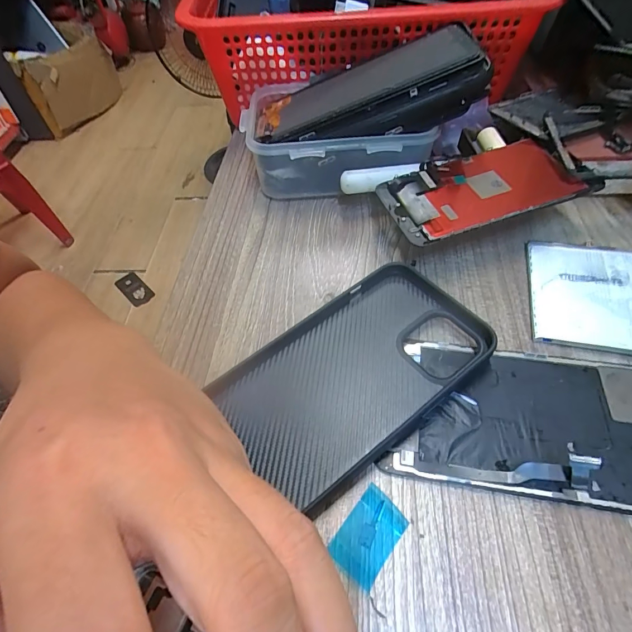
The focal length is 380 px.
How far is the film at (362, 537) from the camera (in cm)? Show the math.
Opposite edges: (393, 503), (344, 574)
Actual span ≈ 3.7 cm
Span in the image = √((393 - 344)² + (574 - 503)²) = 86 px
Depth = focal length × actual span / span in the image = 380 × 3.7 / 86 = 16.3 cm
